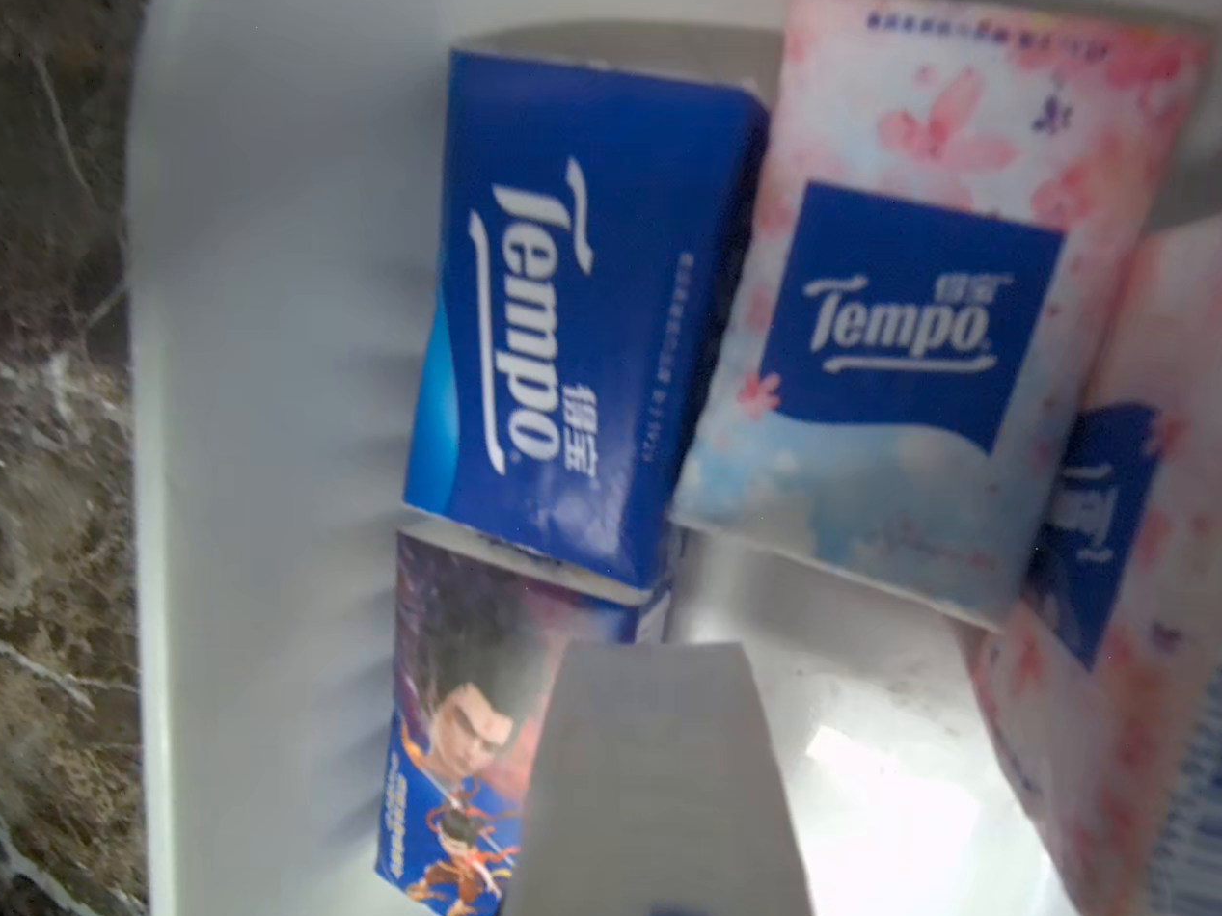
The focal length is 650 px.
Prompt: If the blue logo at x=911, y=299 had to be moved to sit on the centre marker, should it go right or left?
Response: left

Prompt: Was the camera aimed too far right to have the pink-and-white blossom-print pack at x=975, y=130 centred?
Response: no

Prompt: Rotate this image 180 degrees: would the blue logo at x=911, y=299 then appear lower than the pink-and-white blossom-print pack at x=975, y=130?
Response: no

